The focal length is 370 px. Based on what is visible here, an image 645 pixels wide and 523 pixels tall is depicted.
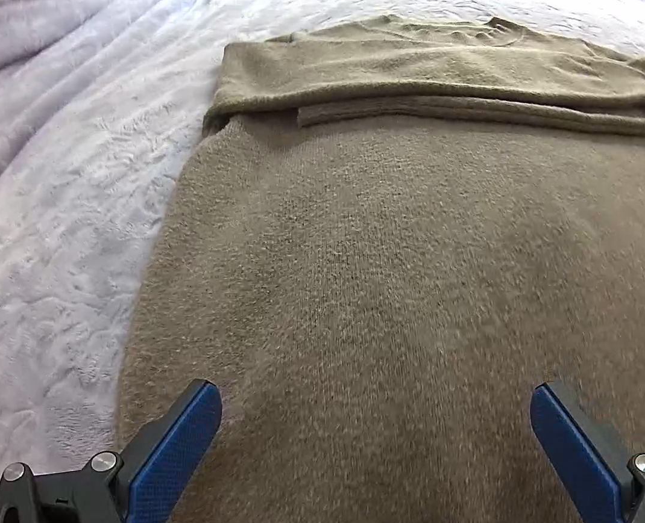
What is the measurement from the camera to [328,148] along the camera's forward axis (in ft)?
0.640

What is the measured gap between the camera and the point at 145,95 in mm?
303

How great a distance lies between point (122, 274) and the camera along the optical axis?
16.1cm

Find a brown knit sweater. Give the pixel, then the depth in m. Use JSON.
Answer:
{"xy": [449, 287], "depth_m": 0.131}

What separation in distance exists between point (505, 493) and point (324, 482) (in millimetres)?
55

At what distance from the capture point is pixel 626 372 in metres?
0.095

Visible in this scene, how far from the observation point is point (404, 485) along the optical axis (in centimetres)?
9.3

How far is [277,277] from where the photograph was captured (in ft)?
0.481

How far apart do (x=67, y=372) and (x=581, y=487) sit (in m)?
0.189

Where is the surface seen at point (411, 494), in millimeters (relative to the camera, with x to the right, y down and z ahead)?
(24, 68, 91)

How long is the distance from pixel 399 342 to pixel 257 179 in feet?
0.382

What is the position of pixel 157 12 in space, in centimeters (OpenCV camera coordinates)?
(-33.4, -47.2, 54.8)

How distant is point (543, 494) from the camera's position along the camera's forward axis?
0.082 meters

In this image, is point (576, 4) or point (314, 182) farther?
point (576, 4)

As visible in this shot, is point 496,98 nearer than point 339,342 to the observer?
No

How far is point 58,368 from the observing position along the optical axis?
0.134m

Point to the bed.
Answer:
(39, 227)

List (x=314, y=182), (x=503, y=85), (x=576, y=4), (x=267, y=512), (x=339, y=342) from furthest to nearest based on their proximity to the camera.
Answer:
(x=576, y=4), (x=503, y=85), (x=314, y=182), (x=339, y=342), (x=267, y=512)

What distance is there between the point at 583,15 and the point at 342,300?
1.955 feet
